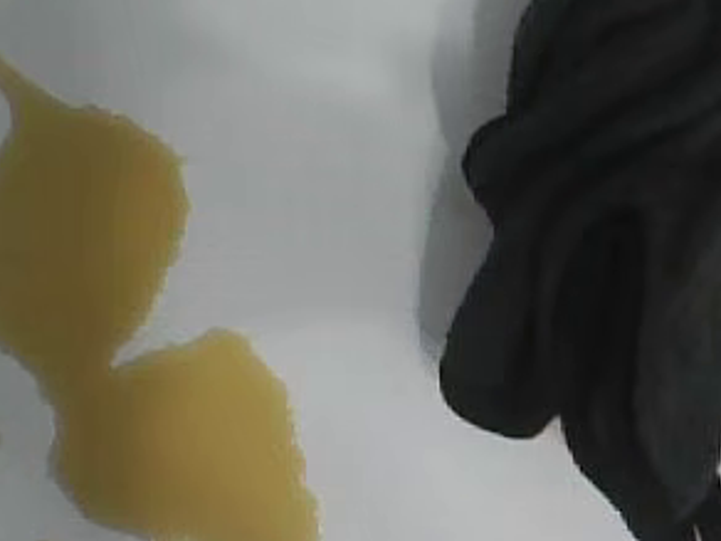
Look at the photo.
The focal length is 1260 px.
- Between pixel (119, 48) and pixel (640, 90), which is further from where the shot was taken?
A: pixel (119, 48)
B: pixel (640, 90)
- A
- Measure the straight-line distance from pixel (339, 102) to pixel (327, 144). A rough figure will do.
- 9 millimetres.
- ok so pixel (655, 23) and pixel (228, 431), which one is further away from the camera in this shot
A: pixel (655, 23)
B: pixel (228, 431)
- B
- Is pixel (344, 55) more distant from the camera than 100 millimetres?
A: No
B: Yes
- B
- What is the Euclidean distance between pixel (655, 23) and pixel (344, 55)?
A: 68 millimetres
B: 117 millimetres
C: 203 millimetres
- A
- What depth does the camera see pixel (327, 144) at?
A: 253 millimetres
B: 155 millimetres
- A
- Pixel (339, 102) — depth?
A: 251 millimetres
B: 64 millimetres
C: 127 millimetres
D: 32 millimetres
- A
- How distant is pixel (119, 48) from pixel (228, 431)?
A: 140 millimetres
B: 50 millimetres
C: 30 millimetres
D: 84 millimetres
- D
